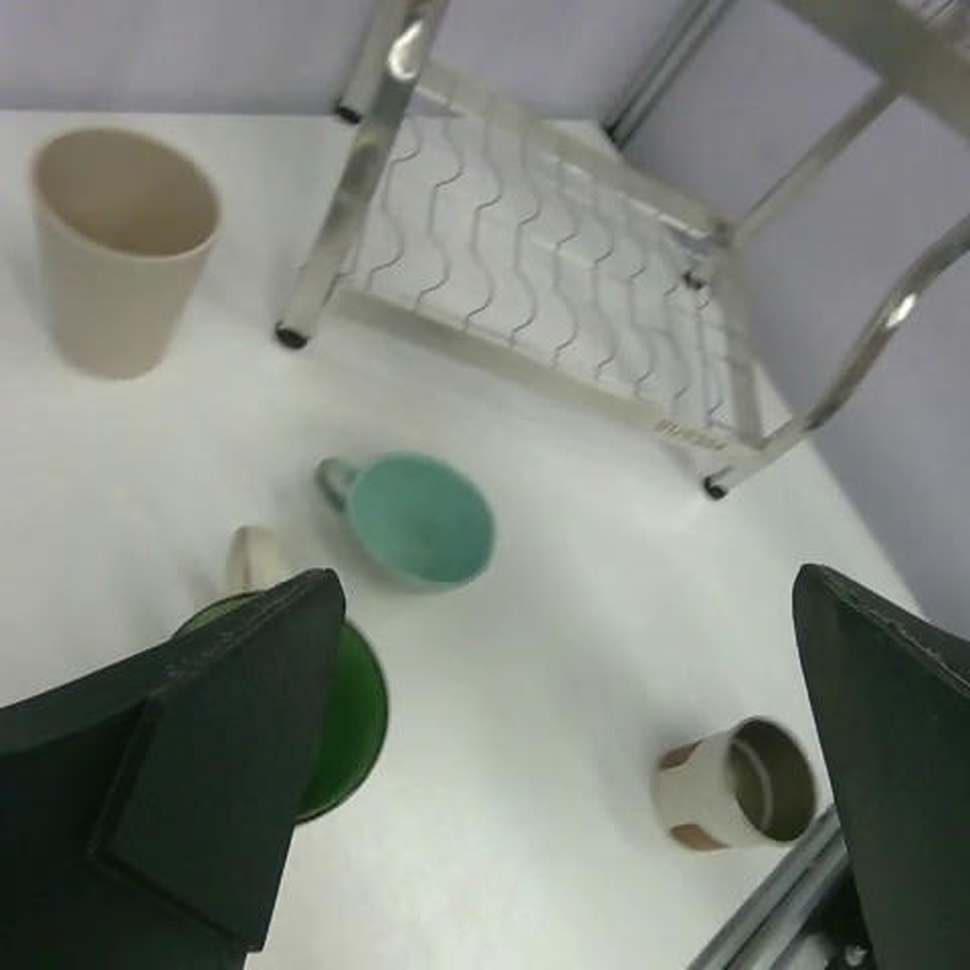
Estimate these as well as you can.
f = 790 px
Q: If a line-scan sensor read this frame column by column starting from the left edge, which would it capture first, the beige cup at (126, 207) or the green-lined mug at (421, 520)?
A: the beige cup
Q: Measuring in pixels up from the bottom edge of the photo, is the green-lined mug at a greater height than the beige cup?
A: no
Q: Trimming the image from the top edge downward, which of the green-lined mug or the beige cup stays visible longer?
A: the green-lined mug
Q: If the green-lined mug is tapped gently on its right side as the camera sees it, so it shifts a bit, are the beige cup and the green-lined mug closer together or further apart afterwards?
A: closer together
